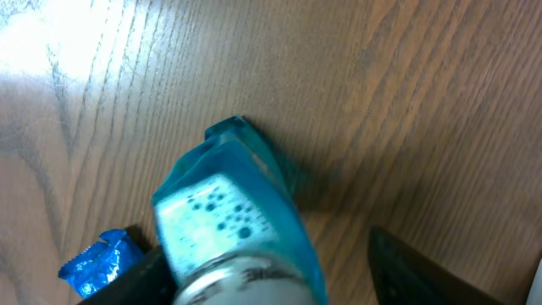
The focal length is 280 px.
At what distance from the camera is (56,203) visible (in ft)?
0.665

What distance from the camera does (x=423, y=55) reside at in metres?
0.189

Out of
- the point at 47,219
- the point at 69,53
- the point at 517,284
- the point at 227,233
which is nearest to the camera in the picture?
the point at 227,233

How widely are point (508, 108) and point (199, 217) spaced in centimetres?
23.7

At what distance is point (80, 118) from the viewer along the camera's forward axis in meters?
0.190

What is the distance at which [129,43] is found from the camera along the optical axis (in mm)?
181

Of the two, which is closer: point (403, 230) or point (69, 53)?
point (69, 53)

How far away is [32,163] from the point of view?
0.196 metres

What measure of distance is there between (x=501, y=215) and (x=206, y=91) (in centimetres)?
24.9

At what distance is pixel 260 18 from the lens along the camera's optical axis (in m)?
0.180

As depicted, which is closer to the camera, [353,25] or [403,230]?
[353,25]

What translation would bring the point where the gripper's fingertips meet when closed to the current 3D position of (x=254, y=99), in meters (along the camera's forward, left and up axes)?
(0.096, 0.010, 0.071)

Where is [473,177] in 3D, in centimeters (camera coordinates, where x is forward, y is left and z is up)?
(21.0, -15.8, -2.0)

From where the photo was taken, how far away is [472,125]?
201 mm

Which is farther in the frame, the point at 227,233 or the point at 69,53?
the point at 69,53

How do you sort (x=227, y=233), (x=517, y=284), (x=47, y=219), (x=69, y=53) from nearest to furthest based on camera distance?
(x=227, y=233) < (x=69, y=53) < (x=47, y=219) < (x=517, y=284)

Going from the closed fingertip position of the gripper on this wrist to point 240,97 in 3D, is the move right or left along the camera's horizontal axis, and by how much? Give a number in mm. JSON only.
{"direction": "left", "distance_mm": 20}

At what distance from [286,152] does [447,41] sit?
13.5 cm

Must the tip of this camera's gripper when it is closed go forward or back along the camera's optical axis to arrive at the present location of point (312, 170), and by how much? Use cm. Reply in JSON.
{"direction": "forward", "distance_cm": 10.9}

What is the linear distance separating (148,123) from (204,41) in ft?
0.225

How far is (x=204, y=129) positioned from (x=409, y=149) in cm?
15.1

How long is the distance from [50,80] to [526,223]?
1.223 feet

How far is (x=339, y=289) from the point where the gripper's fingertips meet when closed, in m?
0.165

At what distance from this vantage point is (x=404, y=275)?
0.230ft

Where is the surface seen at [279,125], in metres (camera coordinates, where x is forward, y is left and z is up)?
(0.196, -0.008, 0.018)

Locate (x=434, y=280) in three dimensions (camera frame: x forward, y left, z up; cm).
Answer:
(6.1, -3.7, -2.9)

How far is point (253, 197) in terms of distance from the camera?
0.076 metres
